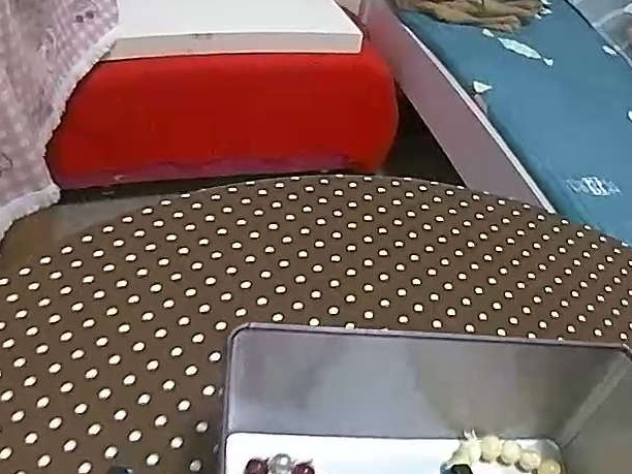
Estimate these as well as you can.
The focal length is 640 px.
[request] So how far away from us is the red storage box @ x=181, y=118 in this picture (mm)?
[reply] 1240 mm
